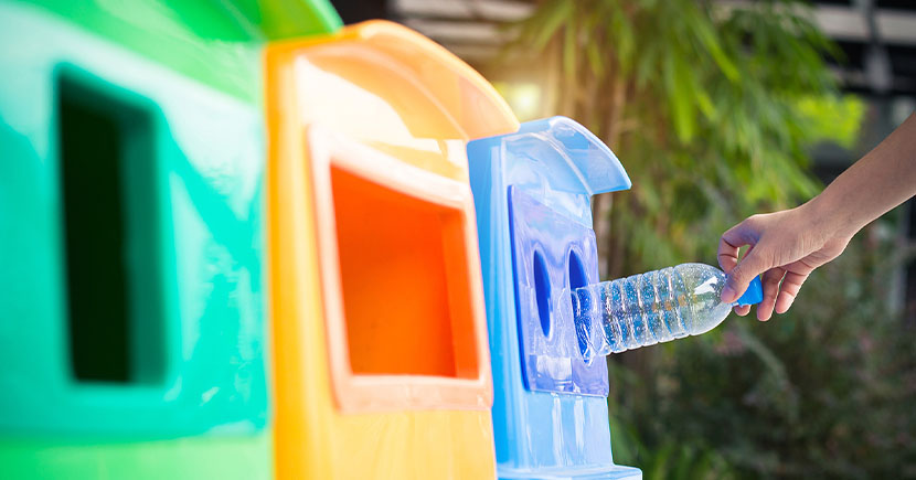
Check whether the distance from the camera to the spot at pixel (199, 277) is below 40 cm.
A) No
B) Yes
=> A)
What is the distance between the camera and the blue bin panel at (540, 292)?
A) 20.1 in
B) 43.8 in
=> B)
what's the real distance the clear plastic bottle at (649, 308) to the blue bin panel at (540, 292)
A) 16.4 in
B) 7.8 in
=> B)
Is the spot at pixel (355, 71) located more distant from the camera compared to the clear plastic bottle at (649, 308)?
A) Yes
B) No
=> B)
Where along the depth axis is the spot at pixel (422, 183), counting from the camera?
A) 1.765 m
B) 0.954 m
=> B)
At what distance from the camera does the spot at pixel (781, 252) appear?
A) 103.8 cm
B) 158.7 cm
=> A)
